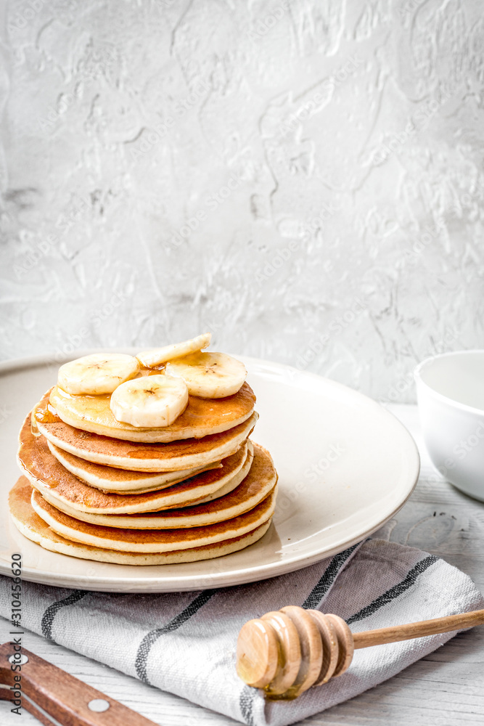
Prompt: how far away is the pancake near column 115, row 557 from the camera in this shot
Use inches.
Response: 15.6

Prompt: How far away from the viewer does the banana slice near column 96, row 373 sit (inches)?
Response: 16.4

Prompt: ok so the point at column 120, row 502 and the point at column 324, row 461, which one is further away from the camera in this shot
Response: point at column 324, row 461

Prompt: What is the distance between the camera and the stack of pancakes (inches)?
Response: 15.4

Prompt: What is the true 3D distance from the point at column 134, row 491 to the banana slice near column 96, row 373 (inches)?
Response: 2.1

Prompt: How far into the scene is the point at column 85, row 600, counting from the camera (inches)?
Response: 15.4

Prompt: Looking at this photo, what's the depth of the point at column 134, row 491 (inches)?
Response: 15.6

